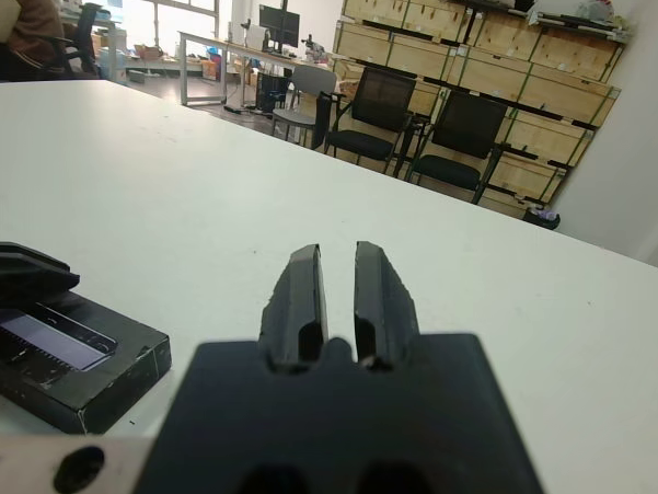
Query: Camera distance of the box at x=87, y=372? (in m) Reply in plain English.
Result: About 0.16 meters from the camera.
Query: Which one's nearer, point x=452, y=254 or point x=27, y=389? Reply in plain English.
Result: That would be point x=27, y=389.
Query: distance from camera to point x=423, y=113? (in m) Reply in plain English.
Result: 2.84 meters.
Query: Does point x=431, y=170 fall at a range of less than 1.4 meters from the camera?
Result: No.
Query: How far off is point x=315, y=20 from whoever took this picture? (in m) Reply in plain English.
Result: Its depth is about 3.65 meters.
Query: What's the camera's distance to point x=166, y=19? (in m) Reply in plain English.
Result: Approximately 4.19 meters.
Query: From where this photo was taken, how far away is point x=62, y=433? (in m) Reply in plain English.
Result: Point x=62, y=433 sits about 0.15 meters away.
